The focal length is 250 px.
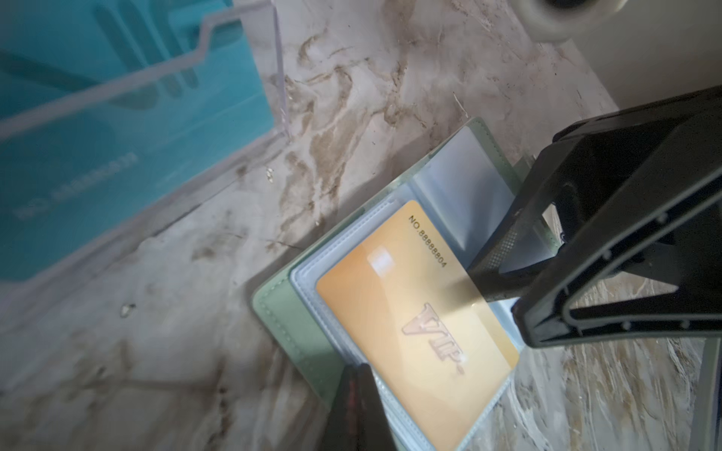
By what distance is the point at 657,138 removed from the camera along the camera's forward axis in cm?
9.2

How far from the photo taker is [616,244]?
0.08 metres

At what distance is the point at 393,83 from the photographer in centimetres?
15.3

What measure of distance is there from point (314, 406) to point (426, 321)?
52 millimetres

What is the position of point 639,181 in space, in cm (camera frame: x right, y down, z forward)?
(8.8, -1.6, 7.9)

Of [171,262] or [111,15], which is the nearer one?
[111,15]

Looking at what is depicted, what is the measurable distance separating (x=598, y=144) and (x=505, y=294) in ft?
0.23

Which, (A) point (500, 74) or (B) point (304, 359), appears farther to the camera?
(A) point (500, 74)

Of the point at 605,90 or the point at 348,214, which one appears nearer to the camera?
the point at 348,214

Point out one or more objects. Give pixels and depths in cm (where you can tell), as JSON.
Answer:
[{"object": "golden-yellow plastic VIP card", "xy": [414, 324], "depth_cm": 10.0}, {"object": "clear stand", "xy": [149, 129]}, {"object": "card holder", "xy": [281, 312], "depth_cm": 9.1}]

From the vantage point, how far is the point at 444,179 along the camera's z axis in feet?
0.41

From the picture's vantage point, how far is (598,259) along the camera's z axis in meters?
0.08

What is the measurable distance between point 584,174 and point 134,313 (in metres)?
0.18

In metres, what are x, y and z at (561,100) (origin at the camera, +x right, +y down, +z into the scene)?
(0.204, -0.127, 0.253)

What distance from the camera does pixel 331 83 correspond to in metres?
0.13

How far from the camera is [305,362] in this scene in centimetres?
9.1

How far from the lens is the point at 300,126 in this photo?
0.12m

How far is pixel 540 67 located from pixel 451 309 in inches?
10.79
